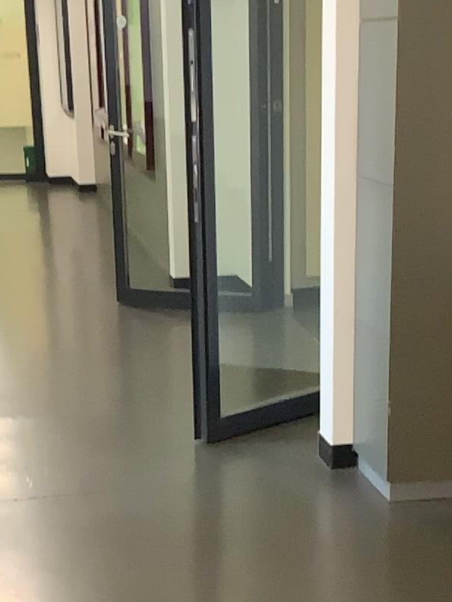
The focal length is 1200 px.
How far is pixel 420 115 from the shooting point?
12.6 ft

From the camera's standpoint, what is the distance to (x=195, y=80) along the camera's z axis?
4.55 metres

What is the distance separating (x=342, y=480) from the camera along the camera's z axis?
14.2 ft

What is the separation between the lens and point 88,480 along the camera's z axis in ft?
14.1

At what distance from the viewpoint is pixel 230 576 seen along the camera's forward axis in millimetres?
3504

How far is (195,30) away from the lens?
14.7 ft

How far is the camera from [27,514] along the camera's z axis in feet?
13.1

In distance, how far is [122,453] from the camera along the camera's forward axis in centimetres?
461

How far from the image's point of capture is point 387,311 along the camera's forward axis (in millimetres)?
4020
